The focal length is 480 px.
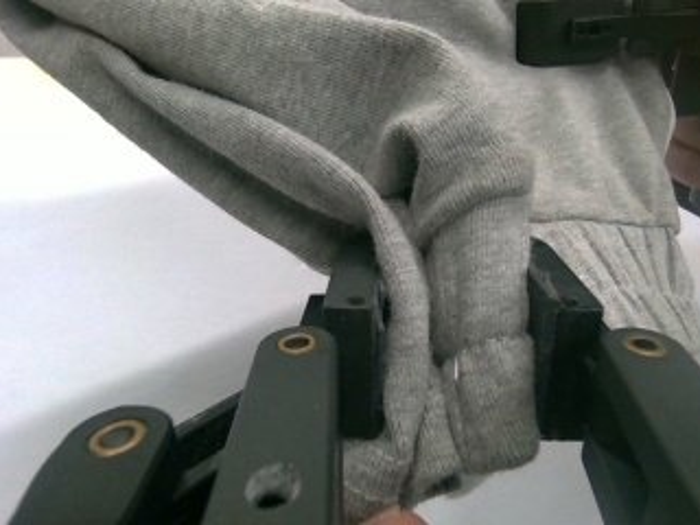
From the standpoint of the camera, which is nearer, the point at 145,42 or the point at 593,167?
the point at 145,42

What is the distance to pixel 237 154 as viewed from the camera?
10.1 cm

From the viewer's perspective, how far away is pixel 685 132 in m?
0.203

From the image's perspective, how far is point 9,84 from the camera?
16.03 inches

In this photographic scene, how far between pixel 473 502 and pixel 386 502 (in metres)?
0.133

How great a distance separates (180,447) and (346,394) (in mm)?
27

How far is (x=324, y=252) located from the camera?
110 millimetres

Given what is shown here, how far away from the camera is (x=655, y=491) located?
2.04 inches

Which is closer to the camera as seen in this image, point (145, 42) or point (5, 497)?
point (145, 42)

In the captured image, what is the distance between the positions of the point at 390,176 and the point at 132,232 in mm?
221

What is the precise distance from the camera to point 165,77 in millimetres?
106

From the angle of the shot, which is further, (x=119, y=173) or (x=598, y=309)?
(x=119, y=173)

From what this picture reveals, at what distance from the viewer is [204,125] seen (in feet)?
0.327

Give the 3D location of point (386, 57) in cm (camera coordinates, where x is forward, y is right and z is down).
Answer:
(9.6, 0.7, -4.2)

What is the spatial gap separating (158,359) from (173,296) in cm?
3.9

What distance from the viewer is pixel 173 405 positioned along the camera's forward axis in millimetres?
203

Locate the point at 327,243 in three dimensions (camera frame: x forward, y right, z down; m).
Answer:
(0.110, -0.005, -0.004)

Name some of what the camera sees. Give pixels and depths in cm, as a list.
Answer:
- grey garment (453, 329): 8.9 cm
